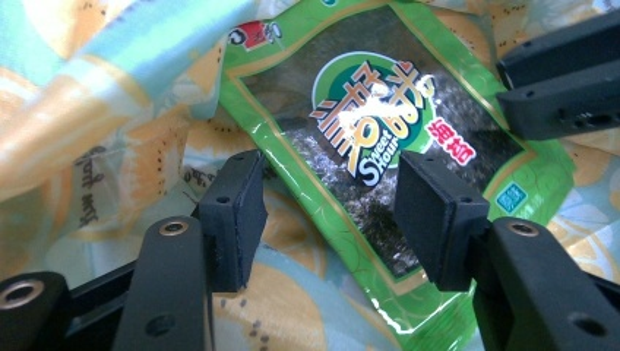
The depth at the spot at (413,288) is 4.2 in.
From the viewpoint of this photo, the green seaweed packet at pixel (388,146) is 4.7 in away.
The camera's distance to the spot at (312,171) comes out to 4.4 in.
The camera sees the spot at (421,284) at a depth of 4.2 in.
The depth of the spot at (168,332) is 1.8 in.
